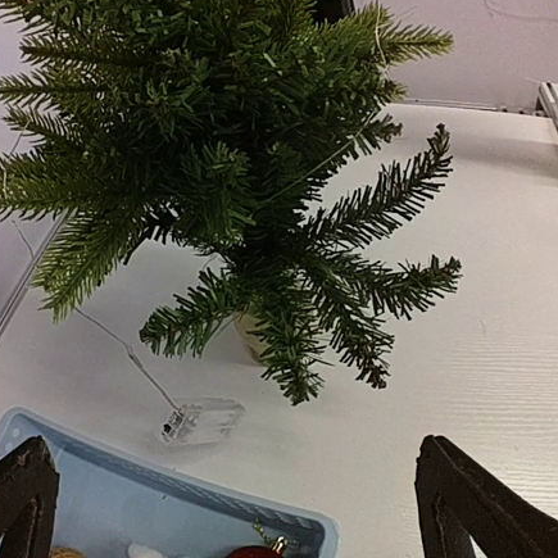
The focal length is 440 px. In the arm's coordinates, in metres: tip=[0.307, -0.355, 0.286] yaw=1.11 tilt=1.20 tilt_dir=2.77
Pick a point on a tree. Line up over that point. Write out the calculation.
Tree: pixel (187, 103)
Going straight down, the gripper lands at: (314, 535)
Error right in the picture ≈ -0.012 m
Error up in the picture ≈ 0.116 m
Picture right, in the arm's axes = (cos(yaw), sin(yaw)) = (cos(1.11), sin(1.11)) = (0.445, 0.896)
Picture up, in the arm's axes = (-sin(yaw), cos(yaw)) = (-0.896, 0.445)
Move = error right × picture right + error up × picture up = -0.012 × (0.445, 0.896) + 0.116 × (-0.896, 0.445) = (-0.109, 0.041) m
Target = tip + move = (0.307, -0.355) + (-0.109, 0.041) = (0.198, -0.314) m
Distance to move = √((-0.109)² + 0.041²) = 0.116 m
Lined up already (within 0.02 m)? 0.116 ≥ 0.02, so no
